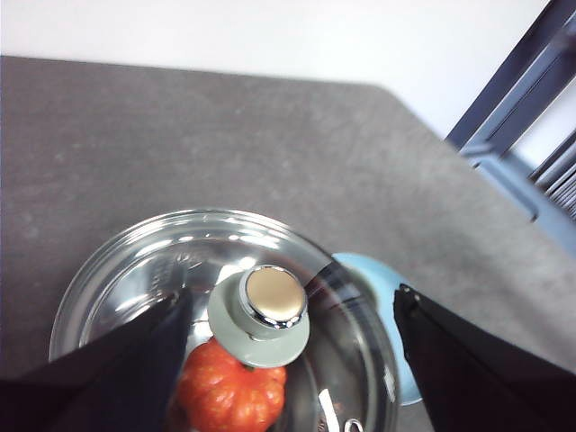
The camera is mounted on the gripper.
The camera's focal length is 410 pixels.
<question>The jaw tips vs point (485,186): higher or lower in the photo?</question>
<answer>lower</answer>
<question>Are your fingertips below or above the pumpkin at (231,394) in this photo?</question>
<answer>above</answer>
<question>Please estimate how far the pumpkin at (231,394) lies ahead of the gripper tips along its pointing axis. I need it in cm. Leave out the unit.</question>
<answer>10.5</answer>
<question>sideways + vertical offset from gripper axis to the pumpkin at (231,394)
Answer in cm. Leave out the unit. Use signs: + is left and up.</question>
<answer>[4.3, -14.1]</answer>
